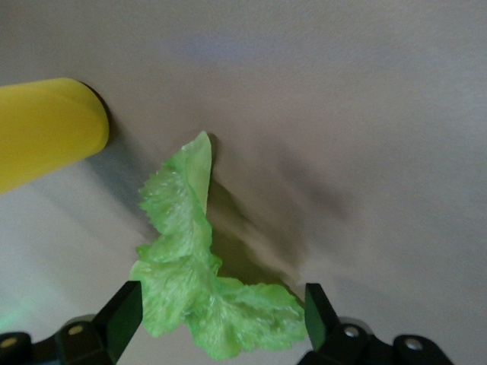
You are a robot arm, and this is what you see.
<question>In the camera image, which way should you not move to go from the yellow squeeze bottle near x=53, y=119 toward the crinkled green lettuce leaf near x=232, y=317, right or left?
[1] right
[2] left</question>
<answer>2</answer>
<question>If you stood facing the lens, would the crinkled green lettuce leaf near x=232, y=317 be on your right compared to the yellow squeeze bottle near x=53, y=119?
[1] no
[2] yes</question>
<answer>1</answer>
